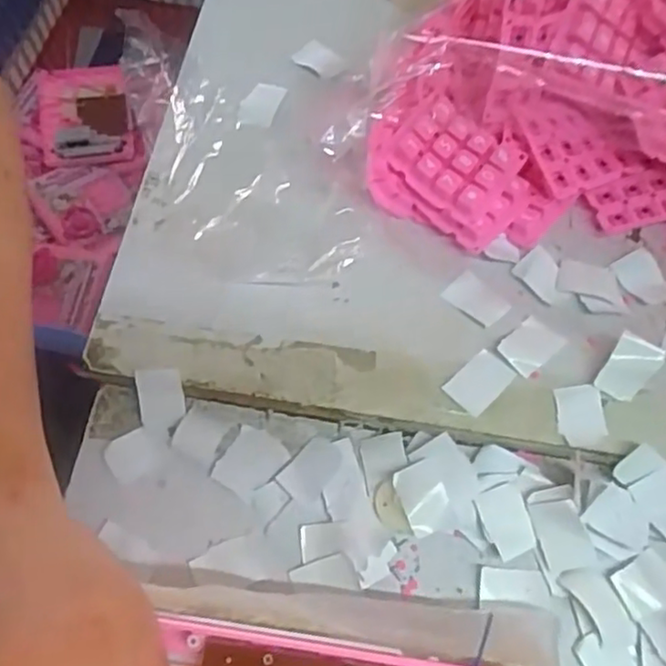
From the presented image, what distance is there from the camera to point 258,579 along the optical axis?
291mm

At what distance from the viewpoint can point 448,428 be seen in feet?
0.996

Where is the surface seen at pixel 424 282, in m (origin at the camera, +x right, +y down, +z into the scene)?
(0.045, -0.025, 0.332)

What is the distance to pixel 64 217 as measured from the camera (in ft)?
3.246

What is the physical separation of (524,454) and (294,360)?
0.114 meters

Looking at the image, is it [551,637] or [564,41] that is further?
[564,41]

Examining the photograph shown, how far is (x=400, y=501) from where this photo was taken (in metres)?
0.295

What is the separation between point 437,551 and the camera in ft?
0.973

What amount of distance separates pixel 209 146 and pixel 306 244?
79 millimetres

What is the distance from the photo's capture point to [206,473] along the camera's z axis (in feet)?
1.008

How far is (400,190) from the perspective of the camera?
33.7 cm

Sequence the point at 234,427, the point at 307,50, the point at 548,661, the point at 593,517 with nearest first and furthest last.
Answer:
the point at 548,661
the point at 593,517
the point at 234,427
the point at 307,50

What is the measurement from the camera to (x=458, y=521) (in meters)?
0.297

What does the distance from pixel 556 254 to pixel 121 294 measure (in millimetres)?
214

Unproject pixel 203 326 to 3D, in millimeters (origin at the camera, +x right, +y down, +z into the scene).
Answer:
(-61, -3, 321)

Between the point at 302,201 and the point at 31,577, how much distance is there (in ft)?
0.656

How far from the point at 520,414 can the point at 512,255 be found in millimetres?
83

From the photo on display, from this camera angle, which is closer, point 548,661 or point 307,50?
point 548,661

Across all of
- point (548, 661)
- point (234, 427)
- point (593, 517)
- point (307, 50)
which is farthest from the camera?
point (307, 50)

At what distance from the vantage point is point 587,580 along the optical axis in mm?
286

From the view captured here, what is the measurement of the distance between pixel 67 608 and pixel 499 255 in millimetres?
245

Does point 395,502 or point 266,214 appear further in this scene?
point 266,214

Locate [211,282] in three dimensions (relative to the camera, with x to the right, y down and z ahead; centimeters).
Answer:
(-5.9, -2.4, 32.9)
